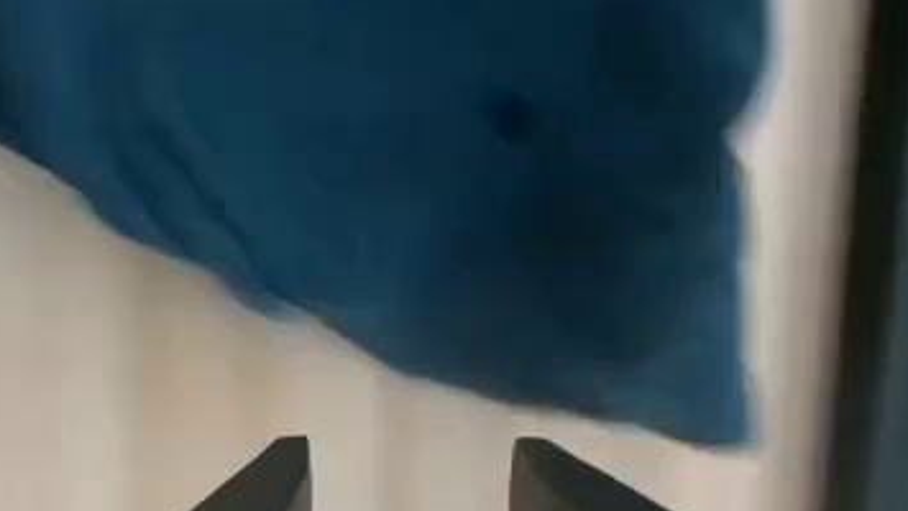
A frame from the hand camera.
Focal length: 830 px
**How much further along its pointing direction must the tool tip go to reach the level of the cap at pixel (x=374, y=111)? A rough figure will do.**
7cm

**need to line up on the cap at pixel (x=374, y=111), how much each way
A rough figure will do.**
left by 0cm, up by 4cm

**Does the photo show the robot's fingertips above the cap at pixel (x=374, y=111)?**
no

